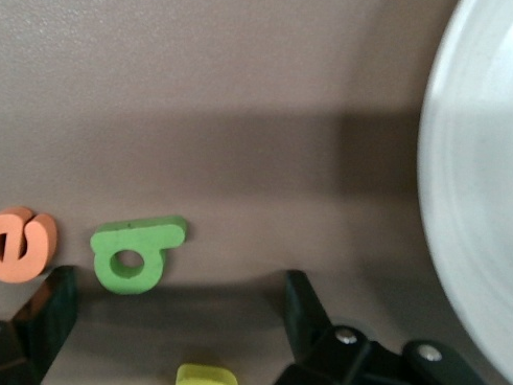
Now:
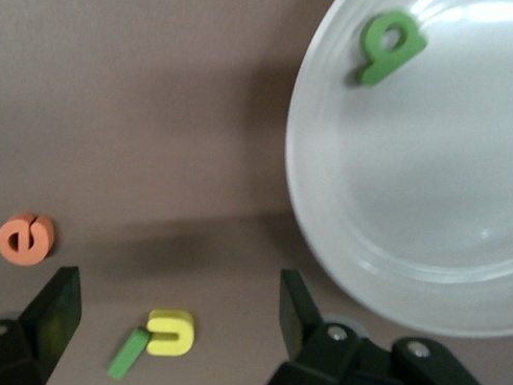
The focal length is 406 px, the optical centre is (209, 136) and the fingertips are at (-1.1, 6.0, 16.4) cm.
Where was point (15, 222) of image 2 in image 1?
[4, 217]
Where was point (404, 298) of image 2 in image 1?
out of view
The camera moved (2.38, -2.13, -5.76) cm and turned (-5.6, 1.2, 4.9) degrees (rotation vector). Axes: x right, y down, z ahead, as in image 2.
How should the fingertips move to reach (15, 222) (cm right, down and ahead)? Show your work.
Same point in image 1: (4, 217)
Lens distortion: small
Corrected for the turn = (4, 217) rotated by (5.6, -1.2, -4.9) degrees = (3, 194)
Shift in y = 194 - 222 = -28 px
Pixels from centre = 194 - 136 = 58 px
Depth = (focal length × move down - pixels from centre × move ahead) / shift = (406 × (-2.13) - 58 × (-5.76)) / (-28) = (-864.78 - (-334.08)) / (-28) = -530.7 / (-28) = 19.0 cm
Right of the camera = (x - centre x) × depth / focal length = (15 - 209) × 19.0 / 406 = -9.1 cm
Down from the camera = (y - centre y) × depth / focal length = (222 - 136) × 19.0 / 406 = 4.0 cm
Offset = (right, down, depth) - fingertips = (-9.1, 4.0, 19.0) - (-1.1, 6.0, 16.4) = (-8.0, -2.0, 2.6) cm
Would closing now pinch that exact spot? no
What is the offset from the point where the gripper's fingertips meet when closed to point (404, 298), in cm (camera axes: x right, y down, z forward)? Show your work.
Same point in image 1: out of view, so can't triangulate
Depth ≈ 19.6 cm
Right of the camera = (x - centre x) × depth / focal length = (404 - 209) × 19.6 / 406 = 9.4 cm
Down from the camera = (y - centre y) × depth / focal length = (298 - 136) × 19.6 / 406 = 7.8 cm
Offset = (right, down, depth) - fingertips = (9.4, 7.8, 19.6) - (-1.1, 6.0, 16.4) = (10.5, 1.8, 3.2) cm
Would closing now pinch that exact spot? no
